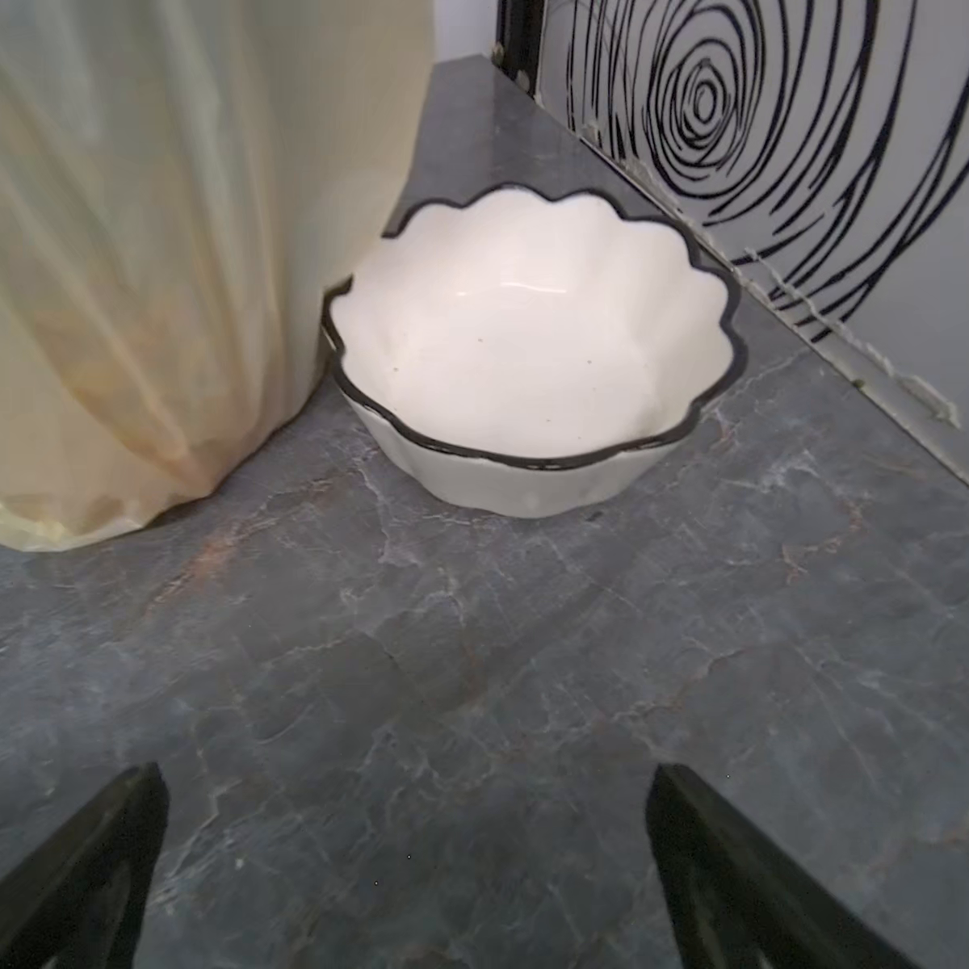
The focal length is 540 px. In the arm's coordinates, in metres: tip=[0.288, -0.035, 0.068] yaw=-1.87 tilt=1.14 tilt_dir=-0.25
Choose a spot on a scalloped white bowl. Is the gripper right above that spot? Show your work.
Scalloped white bowl: at (530, 494)
Going straight down, the gripper lands at: (434, 841)
Gap right in the picture ≈ 0.033 m
Gap up in the picture ≈ 0.082 m
Picture right, in the arm's axes = (cos(yaw), sin(yaw)) = (cos(-1.87), sin(-1.87)) = (-0.295, -0.956)
Picture up, in the arm's axes = (-sin(yaw), cos(yaw)) = (0.956, -0.295)
Move = gap right · picture right + gap up · picture up = 0.033 · (-0.295, -0.956) + 0.082 · (0.956, -0.295) = (0.069, -0.056) m
Goal = tip + move = (0.288, -0.035) + (0.069, -0.056) = (0.357, -0.091) m
Distance to move = √(0.069² + (-0.056)²) = 0.089 m
Lined up (within 0.02 m)? 0.089 ≥ 0.02, so no
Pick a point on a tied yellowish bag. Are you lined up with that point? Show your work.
Tied yellowish bag: at (49, 252)
Going straight down, the gripper lands at: (434, 841)
Gap right in the picture ≈ -0.070 m
Gap up in the picture ≈ 0.084 m
Picture right, in the arm's axes = (cos(yaw), sin(yaw)) = (cos(-1.87), sin(-1.87)) = (-0.295, -0.956)
Picture up, in the arm's axes = (-sin(yaw), cos(yaw)) = (0.956, -0.295)
Move = gap right · picture right + gap up · picture up = -0.070 · (-0.295, -0.956) + 0.084 · (0.956, -0.295) = (0.101, 0.042) m
Goal = tip + move = (0.288, -0.035) + (0.101, 0.042) = (0.389, 0.007) m
Distance to move = √(0.101² + 0.042²) = 0.109 m
Lined up (within 0.02 m)? 0.109 ≥ 0.02, so no
